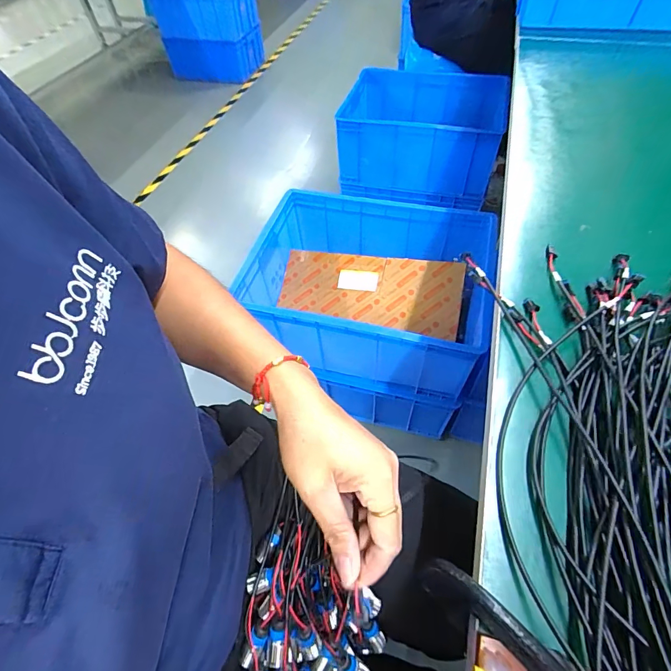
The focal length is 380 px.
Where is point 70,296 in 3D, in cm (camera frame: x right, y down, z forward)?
(-12.6, -1.8, 18.2)

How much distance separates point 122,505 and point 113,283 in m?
0.116

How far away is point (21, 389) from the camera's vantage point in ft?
0.515

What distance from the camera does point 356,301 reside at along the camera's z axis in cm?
96.6

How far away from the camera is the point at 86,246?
0.201 meters

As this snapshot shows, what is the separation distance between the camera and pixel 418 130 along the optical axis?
47.05 inches

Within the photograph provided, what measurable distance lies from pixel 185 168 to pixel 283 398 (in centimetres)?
227.4

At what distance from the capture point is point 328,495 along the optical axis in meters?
0.258

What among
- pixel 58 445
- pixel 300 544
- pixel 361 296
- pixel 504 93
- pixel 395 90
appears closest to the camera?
pixel 58 445

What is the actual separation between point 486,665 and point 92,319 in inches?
11.29

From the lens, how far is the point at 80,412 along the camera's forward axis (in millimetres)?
172

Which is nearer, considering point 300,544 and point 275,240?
point 300,544

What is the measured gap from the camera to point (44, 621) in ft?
0.498

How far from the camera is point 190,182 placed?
2200 mm

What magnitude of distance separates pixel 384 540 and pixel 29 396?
209 mm

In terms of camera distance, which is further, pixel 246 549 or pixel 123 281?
pixel 246 549

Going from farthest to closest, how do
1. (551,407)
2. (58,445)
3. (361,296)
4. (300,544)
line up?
(361,296)
(300,544)
(551,407)
(58,445)

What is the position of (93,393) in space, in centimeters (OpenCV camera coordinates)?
(-11.2, 2.7, 17.8)

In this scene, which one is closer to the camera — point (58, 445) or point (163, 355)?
point (58, 445)

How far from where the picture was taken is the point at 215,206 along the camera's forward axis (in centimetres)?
225.3

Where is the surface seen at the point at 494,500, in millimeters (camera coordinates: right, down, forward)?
(121, 126, 293)

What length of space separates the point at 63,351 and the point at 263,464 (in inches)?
10.85
